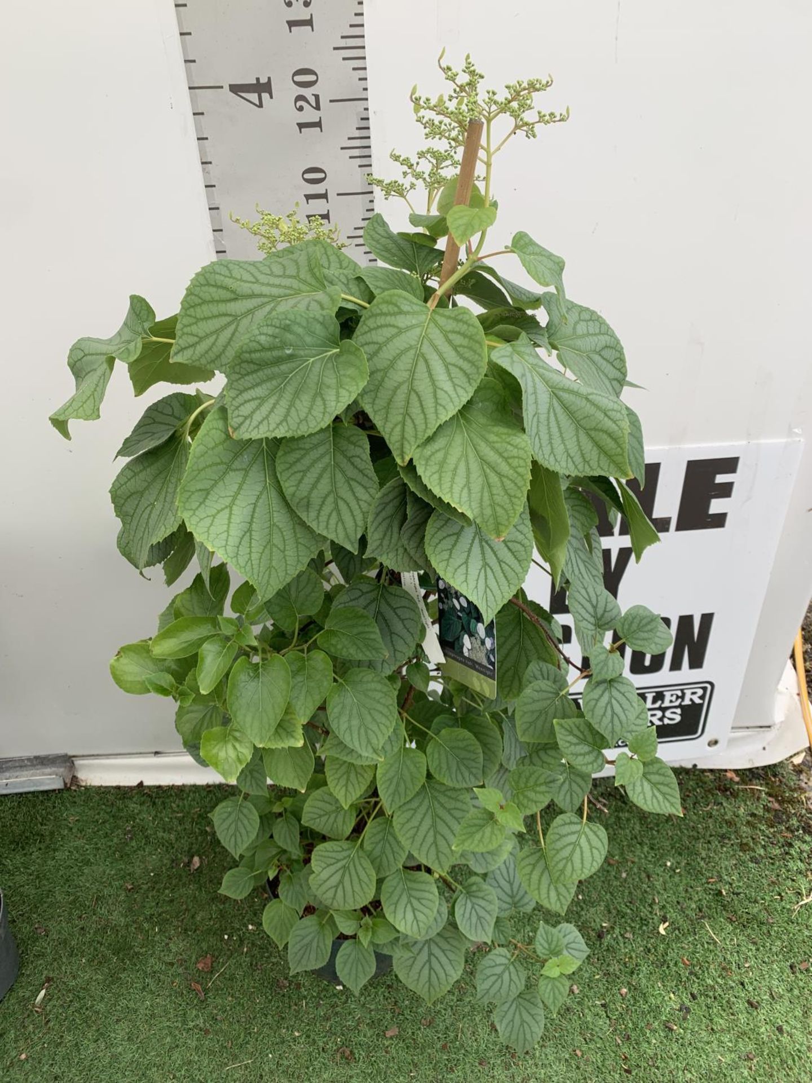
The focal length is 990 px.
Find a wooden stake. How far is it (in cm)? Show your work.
Pixel: (463, 192)
Edge pixels: (435, 302), (476, 120)
Span in the image = sqrt((476 - 435)**2 + (302 - 120)**2) = 187 px
Actual span ~ 19.3 cm
Distance = focal length * actual span / span in the image = 990 * 19.3 / 187 = 102.2 cm
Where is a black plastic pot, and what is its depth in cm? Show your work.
Pixel: (331, 965)
Edge pixels: (313, 972), (391, 962)
Span in the image = sqrt((391 - 313)**2 + (972 - 962)**2) = 79 px
Actual span ~ 13.7 cm
Distance = focal length * actual span / span in the image = 990 * 13.7 / 79 = 171.7 cm
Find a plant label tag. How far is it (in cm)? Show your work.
Pixel: (467, 641)
Edge pixels: (444, 580), (488, 699)
Span in the image = sqrt((488 - 444)**2 + (699 - 580)**2) = 127 px
Actual span ~ 15.3 cm
Distance = focal length * actual span / span in the image = 990 * 15.3 / 127 = 119.3 cm
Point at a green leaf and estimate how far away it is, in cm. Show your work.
Pixel: (243, 508)
Edge pixels: (202, 428), (286, 582)
Span in the image = sqrt((286 - 202)**2 + (582 - 428)**2) = 175 px
Actual span ~ 17.4 cm
Distance = focal length * actual span / span in the image = 990 * 17.4 / 175 = 98.4 cm
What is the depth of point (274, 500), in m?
0.996
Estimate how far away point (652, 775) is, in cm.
121.9
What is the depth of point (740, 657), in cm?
209.2
